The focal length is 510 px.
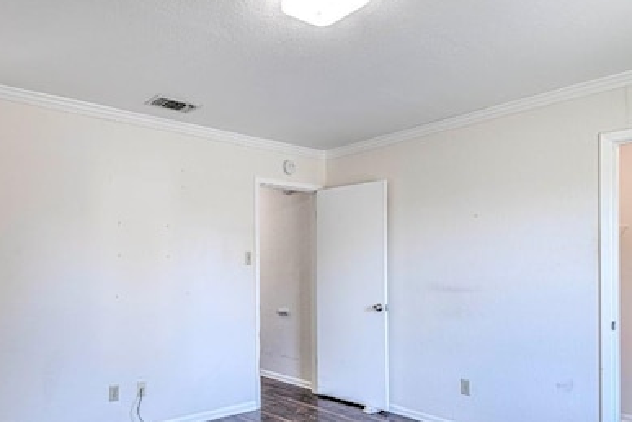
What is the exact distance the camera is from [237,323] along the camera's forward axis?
4.21 meters

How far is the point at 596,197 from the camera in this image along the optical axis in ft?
11.3

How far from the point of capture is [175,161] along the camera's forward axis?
3898 millimetres

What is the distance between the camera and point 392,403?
4.34 m

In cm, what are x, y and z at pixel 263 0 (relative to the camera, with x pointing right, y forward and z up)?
(-24, 224, 88)

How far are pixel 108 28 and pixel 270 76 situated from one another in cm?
99

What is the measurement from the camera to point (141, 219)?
3622 millimetres

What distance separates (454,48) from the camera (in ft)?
9.34

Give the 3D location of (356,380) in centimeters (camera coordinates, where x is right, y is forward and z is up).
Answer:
(35, 454, -153)

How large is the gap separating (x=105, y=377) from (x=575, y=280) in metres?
3.18

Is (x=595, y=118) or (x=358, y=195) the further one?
(x=358, y=195)

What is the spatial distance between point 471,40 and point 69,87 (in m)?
2.31

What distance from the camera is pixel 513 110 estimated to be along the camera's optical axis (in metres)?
3.86

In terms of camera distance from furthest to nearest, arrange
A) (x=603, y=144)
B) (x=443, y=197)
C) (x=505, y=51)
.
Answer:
(x=443, y=197) → (x=603, y=144) → (x=505, y=51)

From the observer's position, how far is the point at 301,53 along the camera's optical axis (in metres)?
2.77

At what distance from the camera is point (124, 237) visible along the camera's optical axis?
351 cm

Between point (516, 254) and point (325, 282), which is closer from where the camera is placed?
point (516, 254)

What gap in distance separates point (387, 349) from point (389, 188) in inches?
54.2

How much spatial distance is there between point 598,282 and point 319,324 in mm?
2350

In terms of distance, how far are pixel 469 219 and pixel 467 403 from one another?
1370 mm

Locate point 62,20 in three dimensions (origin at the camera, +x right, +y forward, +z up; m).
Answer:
(-1.17, 2.26, 0.88)

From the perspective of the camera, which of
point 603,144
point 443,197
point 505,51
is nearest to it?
point 505,51

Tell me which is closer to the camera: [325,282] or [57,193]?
[57,193]
